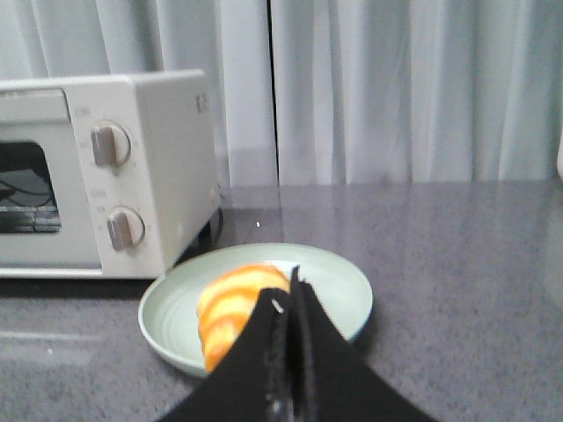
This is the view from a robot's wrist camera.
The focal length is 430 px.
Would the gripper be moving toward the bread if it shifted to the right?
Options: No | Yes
No
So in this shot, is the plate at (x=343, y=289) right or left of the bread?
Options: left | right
right
